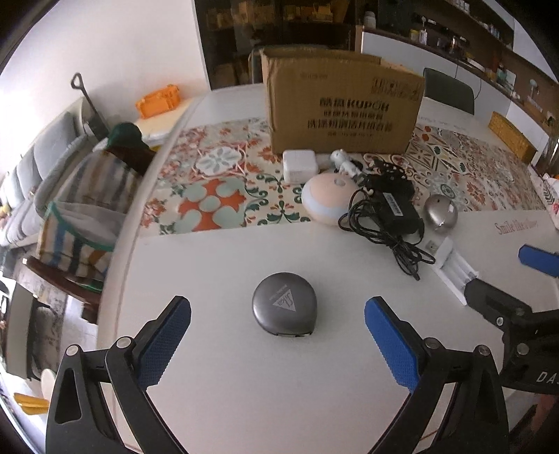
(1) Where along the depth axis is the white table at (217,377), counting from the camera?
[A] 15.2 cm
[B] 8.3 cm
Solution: [A] 15.2 cm
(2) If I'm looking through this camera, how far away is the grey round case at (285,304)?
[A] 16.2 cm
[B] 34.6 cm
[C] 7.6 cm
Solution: [A] 16.2 cm
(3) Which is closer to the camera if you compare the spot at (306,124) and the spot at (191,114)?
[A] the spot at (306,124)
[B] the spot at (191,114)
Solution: [A] the spot at (306,124)
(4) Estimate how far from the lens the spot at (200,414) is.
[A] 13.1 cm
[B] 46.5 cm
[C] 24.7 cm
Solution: [A] 13.1 cm
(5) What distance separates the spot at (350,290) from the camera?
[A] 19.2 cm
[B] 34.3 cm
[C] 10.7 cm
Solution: [A] 19.2 cm
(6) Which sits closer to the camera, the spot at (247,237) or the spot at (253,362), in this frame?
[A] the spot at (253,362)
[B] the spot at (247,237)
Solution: [A] the spot at (253,362)
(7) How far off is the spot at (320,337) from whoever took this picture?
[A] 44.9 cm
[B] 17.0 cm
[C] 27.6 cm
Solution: [B] 17.0 cm
